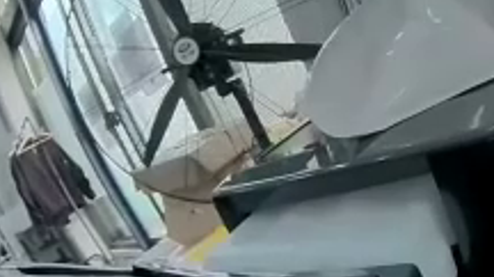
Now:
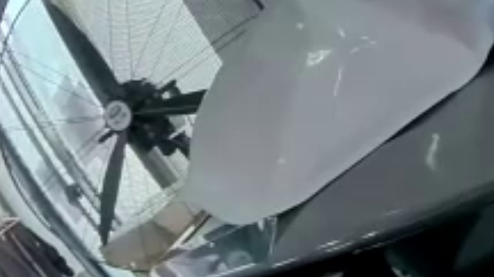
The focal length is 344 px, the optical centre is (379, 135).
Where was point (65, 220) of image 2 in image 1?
[97, 145]
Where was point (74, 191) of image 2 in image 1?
[112, 118]
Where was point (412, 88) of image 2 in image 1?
[472, 67]
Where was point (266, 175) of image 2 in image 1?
[358, 106]
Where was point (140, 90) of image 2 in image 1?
[209, 32]
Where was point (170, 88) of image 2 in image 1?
[235, 35]
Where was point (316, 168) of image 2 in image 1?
[394, 109]
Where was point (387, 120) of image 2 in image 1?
[450, 86]
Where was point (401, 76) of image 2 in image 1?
[465, 57]
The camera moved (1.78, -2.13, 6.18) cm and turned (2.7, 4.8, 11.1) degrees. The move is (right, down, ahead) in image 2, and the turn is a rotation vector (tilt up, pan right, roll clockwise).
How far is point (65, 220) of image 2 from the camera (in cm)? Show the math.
In image 1: (97, 145)
Lens distortion: too large to triangulate
Depth ≈ 206.0 cm
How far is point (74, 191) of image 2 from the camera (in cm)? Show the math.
In image 1: (112, 118)
Lens distortion: too large to triangulate
Depth ≈ 177.7 cm
